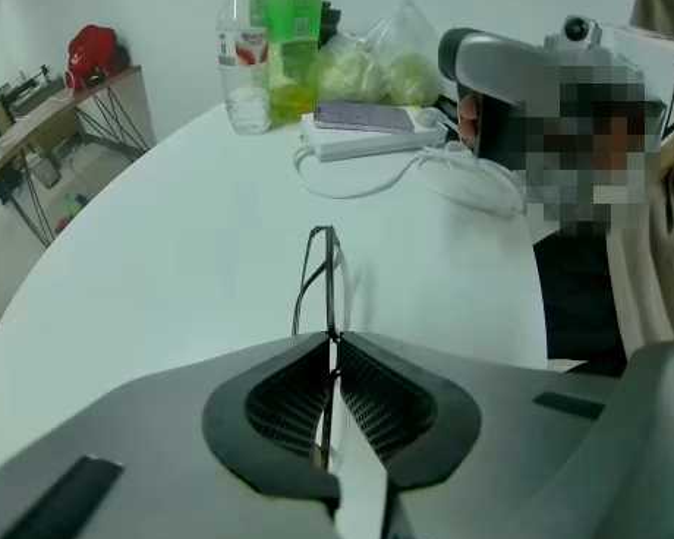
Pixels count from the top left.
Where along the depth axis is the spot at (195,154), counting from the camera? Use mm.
It's roughly 260 millimetres from the lens.
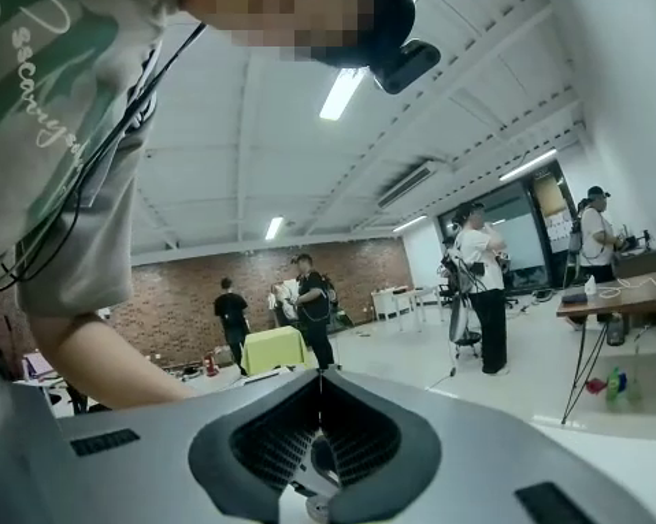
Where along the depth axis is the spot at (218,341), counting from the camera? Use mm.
It's roughly 3900 millimetres from the lens.
